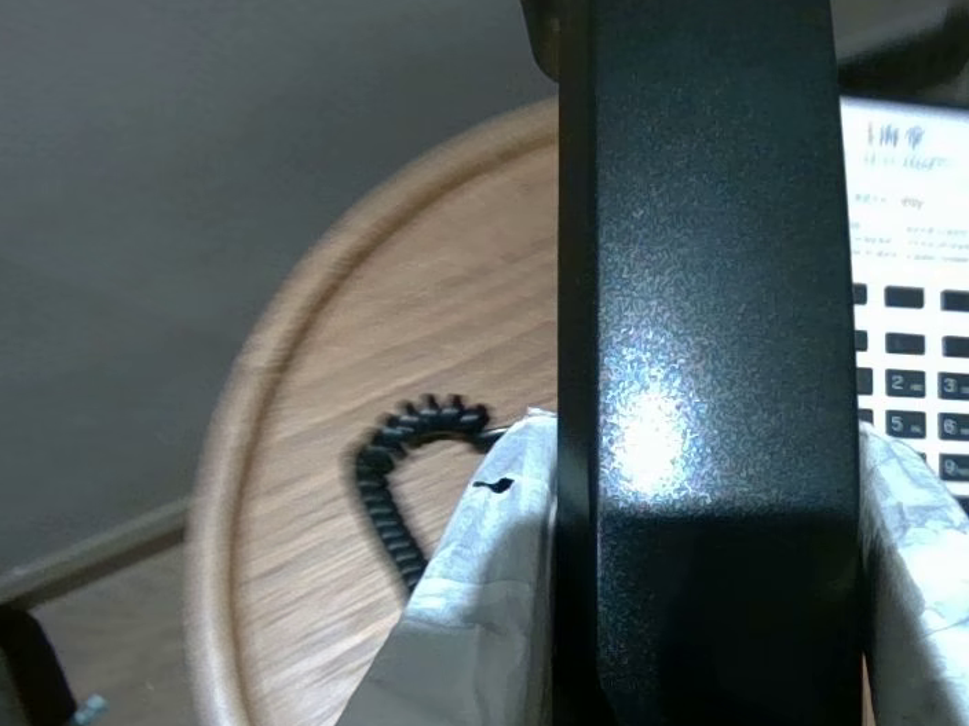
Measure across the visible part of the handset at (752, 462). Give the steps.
Physical size ≈ 3.2 cm
Opposite edges: (559, 472), (858, 458)
Size in pixels = sqrt((858 - 559)^2 + (472 - 458)^2) = 299 px
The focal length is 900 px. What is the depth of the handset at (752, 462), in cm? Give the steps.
Depth = focal length * physical size / size in pixels = 900 * 3.2 / 299 = 9.6 cm
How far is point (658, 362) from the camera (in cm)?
9.5
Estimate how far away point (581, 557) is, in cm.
9.3
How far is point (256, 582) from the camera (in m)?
0.34
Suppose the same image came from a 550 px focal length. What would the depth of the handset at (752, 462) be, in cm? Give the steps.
Depth = focal length * physical size / size in pixels = 550 * 3.2 / 299 = 5.9 cm
